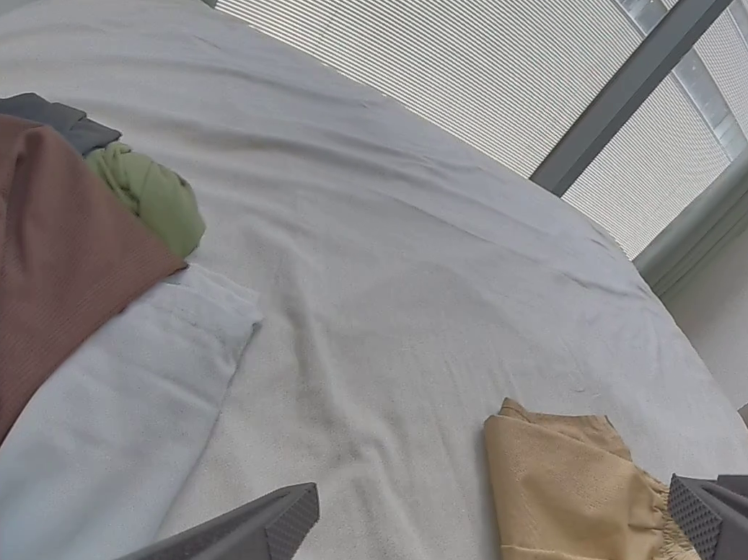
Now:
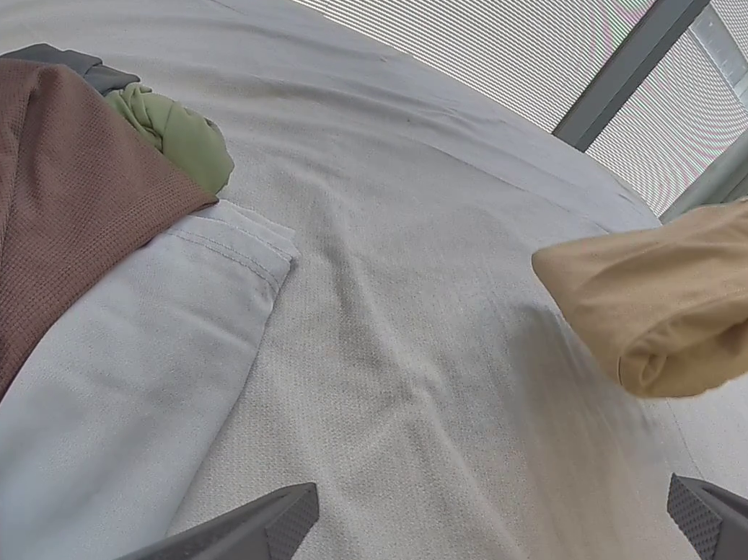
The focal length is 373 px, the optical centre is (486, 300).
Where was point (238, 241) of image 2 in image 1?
[204, 309]
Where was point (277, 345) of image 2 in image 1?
[238, 404]
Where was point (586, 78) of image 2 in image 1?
[564, 125]
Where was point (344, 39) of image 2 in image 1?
[328, 83]
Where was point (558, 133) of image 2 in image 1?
[536, 177]
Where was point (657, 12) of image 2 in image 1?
[641, 55]
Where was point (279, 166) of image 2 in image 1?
[250, 225]
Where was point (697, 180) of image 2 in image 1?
[672, 223]
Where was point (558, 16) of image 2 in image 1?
[539, 65]
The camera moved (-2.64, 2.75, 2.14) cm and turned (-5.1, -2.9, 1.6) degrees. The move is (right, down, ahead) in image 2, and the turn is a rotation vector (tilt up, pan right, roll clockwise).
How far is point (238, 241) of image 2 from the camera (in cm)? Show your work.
In image 1: (204, 309)
Lens distortion: too large to triangulate
Depth by eye ≈ 20.2 cm
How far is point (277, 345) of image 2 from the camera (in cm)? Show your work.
In image 1: (238, 404)
Lens distortion: too large to triangulate
Depth by eye ≈ 21.0 cm
